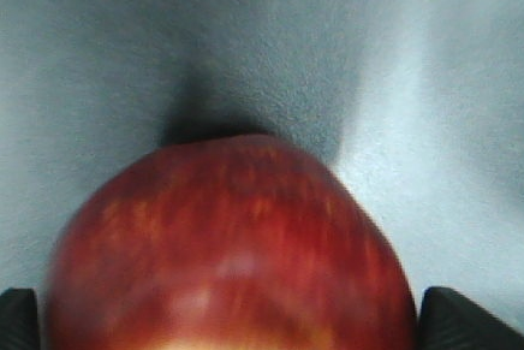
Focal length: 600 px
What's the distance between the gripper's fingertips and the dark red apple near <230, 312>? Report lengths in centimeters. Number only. 2.6
